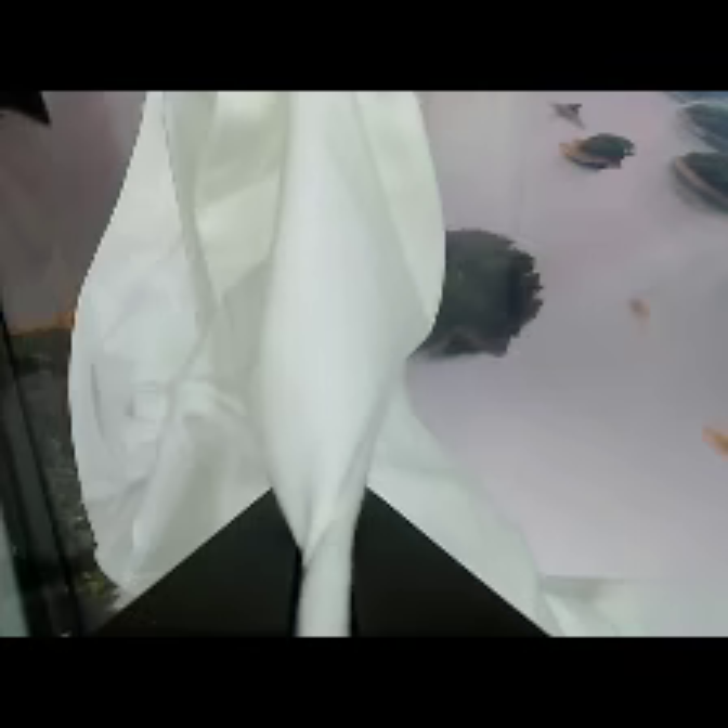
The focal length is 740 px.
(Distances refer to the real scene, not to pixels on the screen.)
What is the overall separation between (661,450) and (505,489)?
93 mm

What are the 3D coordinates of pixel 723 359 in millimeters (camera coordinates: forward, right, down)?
(459, 250, -28)

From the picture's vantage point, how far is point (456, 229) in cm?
56.2

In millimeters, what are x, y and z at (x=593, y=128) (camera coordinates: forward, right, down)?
(605, 224, -223)

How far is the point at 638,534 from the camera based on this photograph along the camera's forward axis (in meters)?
0.402

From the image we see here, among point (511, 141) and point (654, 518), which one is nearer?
point (654, 518)

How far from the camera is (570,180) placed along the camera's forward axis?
577 mm

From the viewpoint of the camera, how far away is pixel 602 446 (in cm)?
43.7

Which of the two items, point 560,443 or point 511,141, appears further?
point 511,141

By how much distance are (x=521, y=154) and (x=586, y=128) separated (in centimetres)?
5.9

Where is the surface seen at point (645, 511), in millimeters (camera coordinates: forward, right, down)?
(409, 180, 59)

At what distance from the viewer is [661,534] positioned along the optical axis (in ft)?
1.312

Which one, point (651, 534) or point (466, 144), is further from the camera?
point (466, 144)

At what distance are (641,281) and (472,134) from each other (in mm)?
204

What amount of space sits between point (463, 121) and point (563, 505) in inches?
14.52

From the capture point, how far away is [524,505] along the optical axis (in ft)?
1.382

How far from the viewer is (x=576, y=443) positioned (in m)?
0.441

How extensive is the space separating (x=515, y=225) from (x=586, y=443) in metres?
0.195

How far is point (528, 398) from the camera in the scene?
1.522 feet

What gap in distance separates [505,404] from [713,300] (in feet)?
0.523

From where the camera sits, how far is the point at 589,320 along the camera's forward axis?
0.495 meters
